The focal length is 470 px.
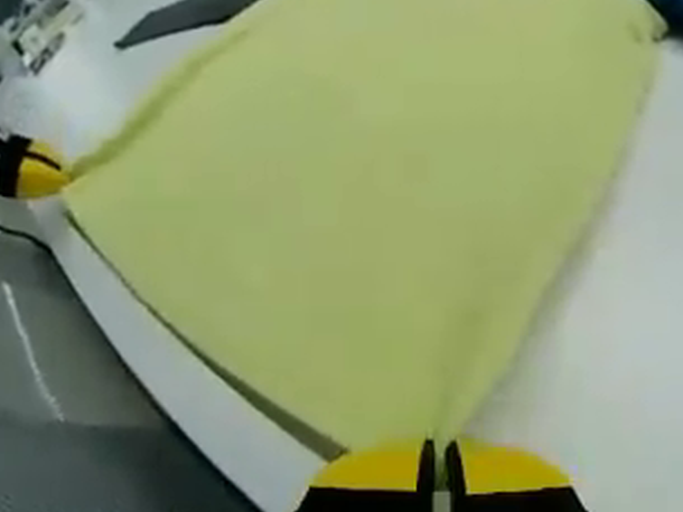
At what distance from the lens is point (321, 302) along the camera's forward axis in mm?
185

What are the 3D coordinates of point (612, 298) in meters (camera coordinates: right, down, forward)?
(0.089, 0.015, 0.139)

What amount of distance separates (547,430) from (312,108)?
208mm

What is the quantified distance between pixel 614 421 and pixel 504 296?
0.055 m

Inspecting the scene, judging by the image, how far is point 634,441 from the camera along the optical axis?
0.367 ft

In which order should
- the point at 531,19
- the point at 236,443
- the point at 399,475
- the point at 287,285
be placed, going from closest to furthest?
the point at 399,475
the point at 236,443
the point at 287,285
the point at 531,19

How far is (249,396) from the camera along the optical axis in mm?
180

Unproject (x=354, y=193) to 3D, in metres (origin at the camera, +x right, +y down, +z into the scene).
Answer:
(0.006, -0.028, 0.209)

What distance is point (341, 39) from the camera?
0.980ft

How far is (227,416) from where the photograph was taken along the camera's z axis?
18.0 cm

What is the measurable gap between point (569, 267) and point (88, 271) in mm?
283

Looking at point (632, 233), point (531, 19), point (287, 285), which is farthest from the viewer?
point (531, 19)

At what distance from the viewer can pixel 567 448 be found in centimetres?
12.1

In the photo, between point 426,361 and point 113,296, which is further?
point 113,296

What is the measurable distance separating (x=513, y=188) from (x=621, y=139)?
0.176ft

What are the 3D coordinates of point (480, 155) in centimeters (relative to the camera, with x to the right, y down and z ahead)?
(5.8, -4.3, 19.0)

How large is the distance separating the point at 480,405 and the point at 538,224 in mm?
68

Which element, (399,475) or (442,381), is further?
(442,381)

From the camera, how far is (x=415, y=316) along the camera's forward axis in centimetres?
16.3

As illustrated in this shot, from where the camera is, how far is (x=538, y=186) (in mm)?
169

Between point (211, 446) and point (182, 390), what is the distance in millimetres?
32

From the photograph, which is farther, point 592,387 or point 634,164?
point 634,164

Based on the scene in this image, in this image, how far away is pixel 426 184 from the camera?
0.194 m
